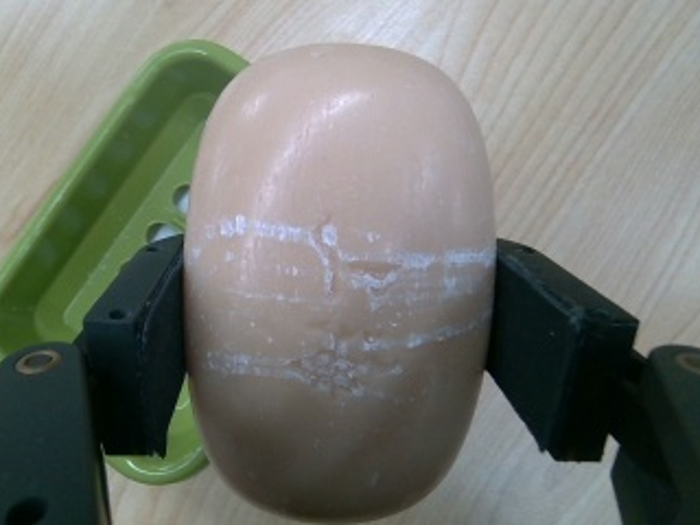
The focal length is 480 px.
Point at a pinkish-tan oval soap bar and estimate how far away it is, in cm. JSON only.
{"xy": [340, 239], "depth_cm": 6.7}
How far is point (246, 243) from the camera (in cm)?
6.8
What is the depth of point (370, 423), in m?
0.07
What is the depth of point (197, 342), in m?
0.08
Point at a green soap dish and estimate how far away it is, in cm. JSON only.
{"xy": [112, 208], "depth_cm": 17.3}
